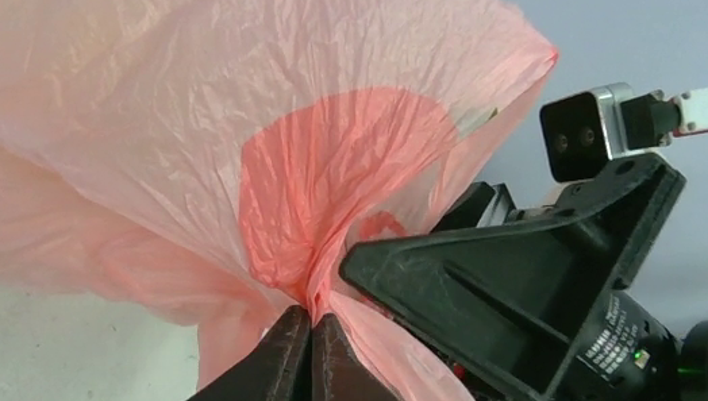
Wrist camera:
Prompt: Let me check the distance from the black motor housing near (612, 339) to the surface at (578, 196). In inches, please. Digits only.
Response: 2.6

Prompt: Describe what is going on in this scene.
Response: A thin, translucent pink plastic bag with a redder patch is gathered at the dark gripper tips at the bottom. To the right is a black mechanical assembly with a wedge-shaped part and a cylinder with white printing. The background is plain and pale grey.

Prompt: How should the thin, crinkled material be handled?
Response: Gently, without pulling hard enough to tear it.

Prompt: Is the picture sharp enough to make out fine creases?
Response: Yes, the fine creases are visible, though the image is a little soft overall.

Prompt: Depth to the black motor housing near (612, 339), please. In inches, please. Digits only.
Response: 9.6

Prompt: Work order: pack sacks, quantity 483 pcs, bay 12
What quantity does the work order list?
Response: 483 pcs

